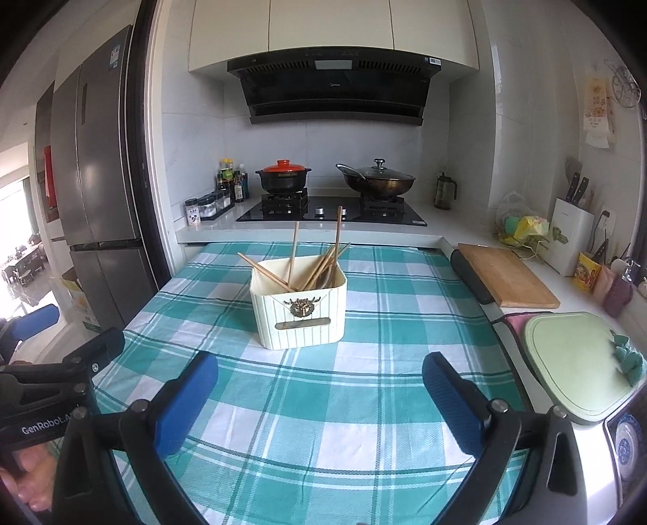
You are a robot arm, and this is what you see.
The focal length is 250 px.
Q: How far away does pixel (x=363, y=185) sit from the point where this was shot? (Unit: metres) Return JSON.
A: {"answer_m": 0.940}
Q: Depth order question: does pixel (x=138, y=196) come after pixel (x=325, y=397) going away from the camera? Return JSON.
A: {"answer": true}
Q: What's the camera's distance to the cream ribbed holder at (x=299, y=311)? (Unit: metres) Return JSON.
A: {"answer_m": 0.409}
Q: depth from camera for pixel (x=212, y=219)
(Unit: metres) Return JSON.
A: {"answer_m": 1.003}
Q: How far is pixel (x=317, y=442) to pixel (x=138, y=196)? (Unit: metres) Return JSON.
A: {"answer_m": 1.013}
Q: From pixel (x=325, y=397), how far is the cream ribbed holder at (x=299, y=311)? (Unit: metres) Return JSON.
A: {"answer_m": 0.147}
Q: What's the 3D distance pixel (x=363, y=185) to pixel (x=132, y=377)? (Unit: metres) Return JSON.
A: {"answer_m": 0.979}
Q: How distant is pixel (x=475, y=416) from pixel (x=212, y=219)? (Unit: metres) Return JSON.
A: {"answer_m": 1.119}
